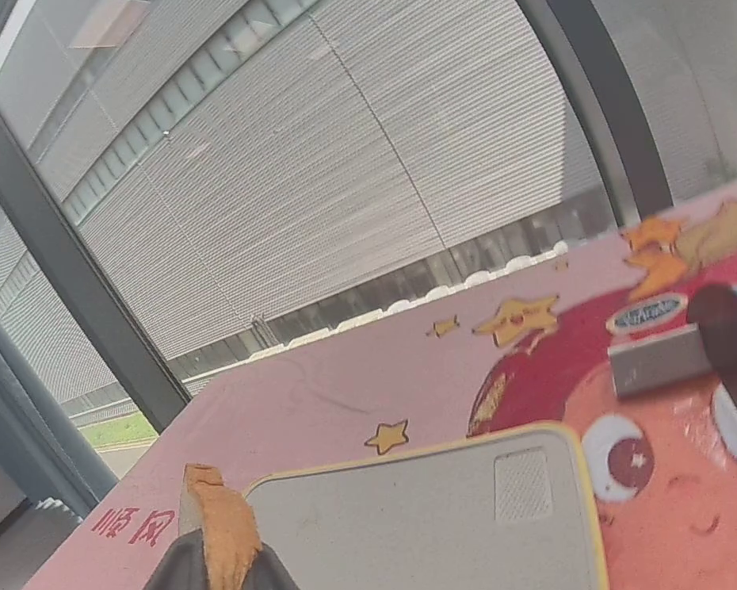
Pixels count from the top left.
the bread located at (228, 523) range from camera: 77 mm
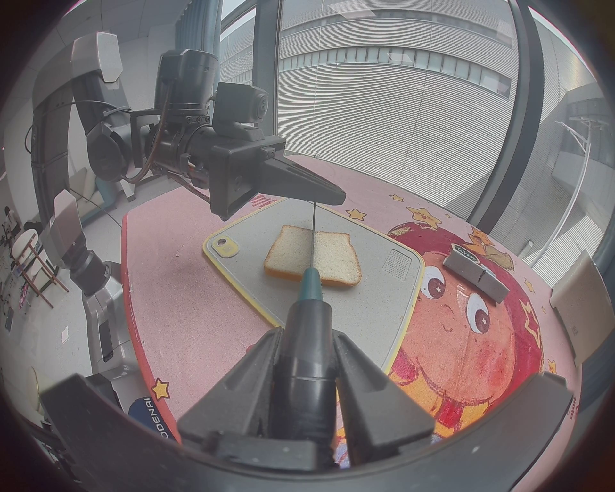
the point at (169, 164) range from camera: 124 mm
